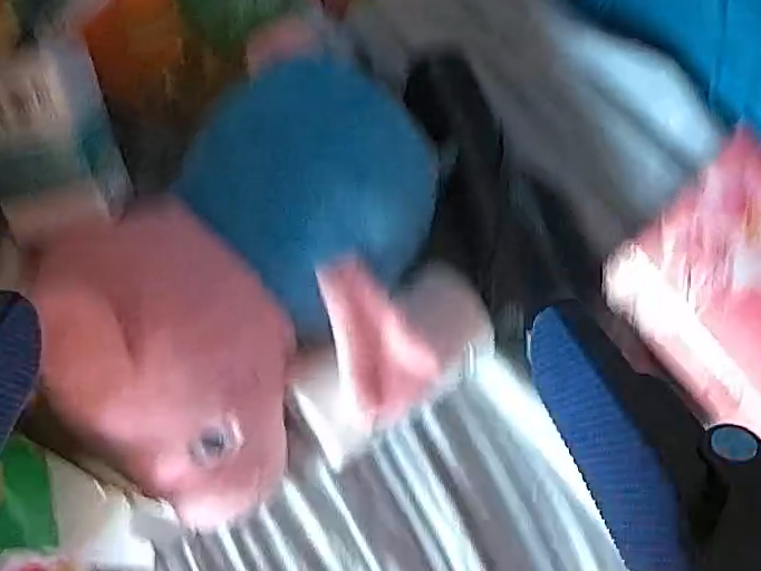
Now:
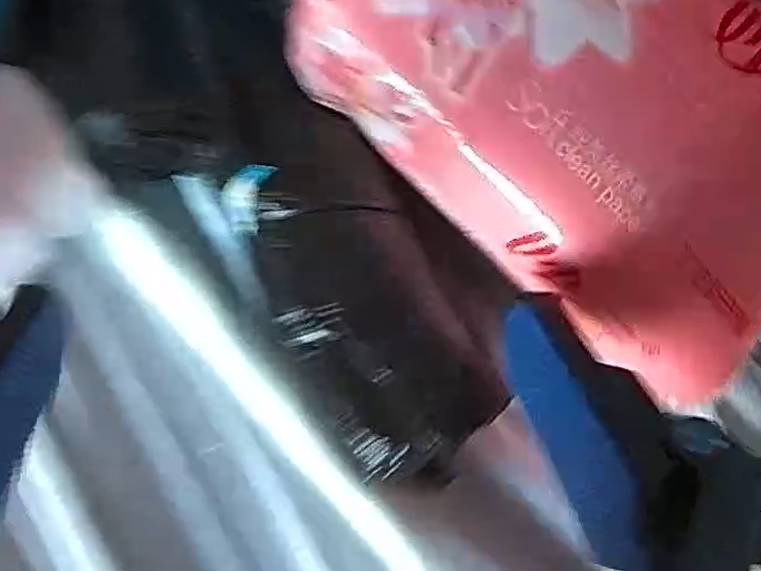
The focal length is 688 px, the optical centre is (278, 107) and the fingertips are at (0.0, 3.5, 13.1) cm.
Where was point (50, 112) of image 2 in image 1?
[477, 302]
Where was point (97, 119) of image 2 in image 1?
[511, 311]
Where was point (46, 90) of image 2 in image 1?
[475, 289]
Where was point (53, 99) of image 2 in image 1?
[478, 295]
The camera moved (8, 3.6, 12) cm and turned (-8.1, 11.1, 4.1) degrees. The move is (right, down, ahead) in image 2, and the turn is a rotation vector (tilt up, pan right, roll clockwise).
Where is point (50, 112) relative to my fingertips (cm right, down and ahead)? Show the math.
In image 1: (477, 302)
Lens distortion: too large to triangulate
Depth ≈ 15.1 cm
Right of the camera ≈ -5.2 cm
Down from the camera ≈ 0.1 cm
From the fingertips = (right, down, depth) − fingertips = (-5.2, 0.1, 15.1) − (0.0, 3.5, 13.1) = (-5.2, -3.4, 2.0) cm
Is that point where the fingertips would close? no
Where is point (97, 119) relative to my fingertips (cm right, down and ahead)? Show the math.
In image 1: (511, 311)
Lens distortion: too large to triangulate
Depth ≈ 14.2 cm
Right of the camera = (x − centre x) × depth / focal length = (97 − 278) × 14.2 / 688 = -3.7 cm
Down from the camera = (y − centre y) × depth / focal length = (119 − 107) × 14.2 / 688 = 0.2 cm
From the fingertips = (right, down, depth) − fingertips = (-3.7, 0.2, 14.2) − (0.0, 3.5, 13.1) = (-3.7, -3.3, 1.1) cm
Is that point where the fingertips would close? no
